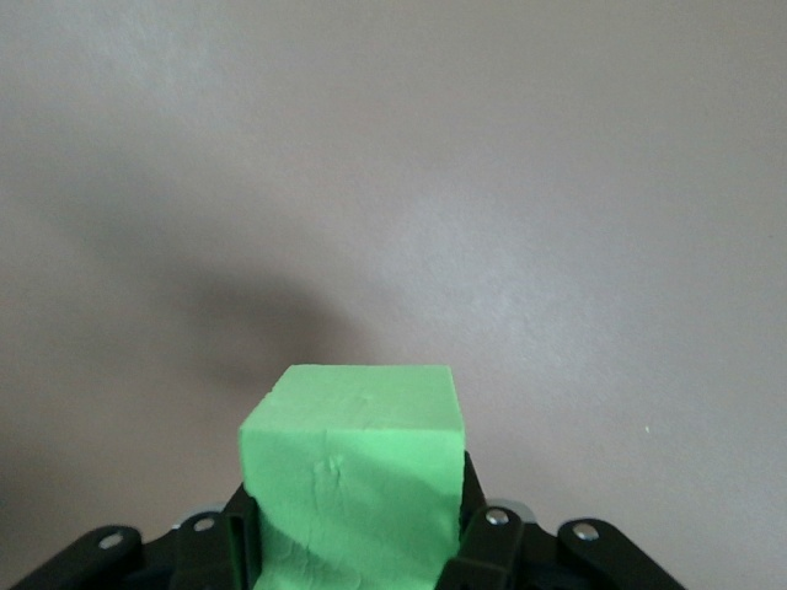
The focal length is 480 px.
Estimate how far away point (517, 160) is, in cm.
29.6
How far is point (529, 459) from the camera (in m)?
0.31
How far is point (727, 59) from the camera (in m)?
0.30
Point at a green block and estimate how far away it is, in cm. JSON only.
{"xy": [353, 449], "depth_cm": 11.7}
